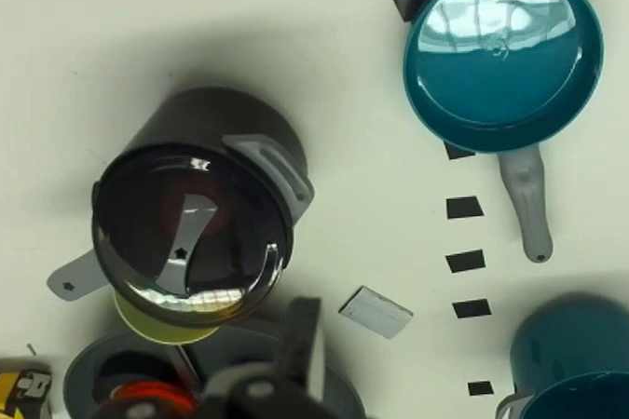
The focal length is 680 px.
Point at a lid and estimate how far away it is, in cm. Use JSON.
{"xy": [219, 255], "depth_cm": 40.8}
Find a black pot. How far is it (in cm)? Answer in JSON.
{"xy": [219, 116], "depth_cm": 39.0}
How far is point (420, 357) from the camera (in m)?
0.59
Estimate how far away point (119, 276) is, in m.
0.42
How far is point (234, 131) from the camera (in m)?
0.38
